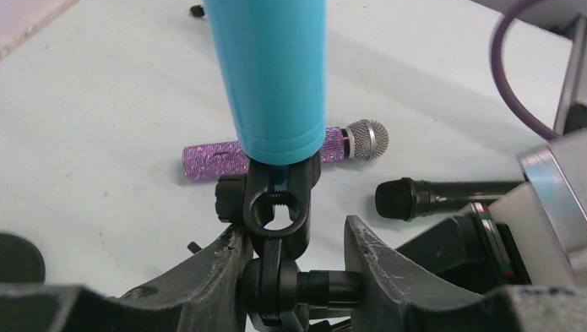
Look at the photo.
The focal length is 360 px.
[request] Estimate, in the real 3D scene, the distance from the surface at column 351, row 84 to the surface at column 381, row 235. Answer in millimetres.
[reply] 221 mm
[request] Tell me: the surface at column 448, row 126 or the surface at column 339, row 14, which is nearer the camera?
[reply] the surface at column 448, row 126
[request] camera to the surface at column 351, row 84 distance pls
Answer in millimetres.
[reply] 513 mm
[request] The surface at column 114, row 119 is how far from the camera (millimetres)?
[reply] 463 mm
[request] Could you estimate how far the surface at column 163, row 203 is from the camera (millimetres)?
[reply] 413 mm
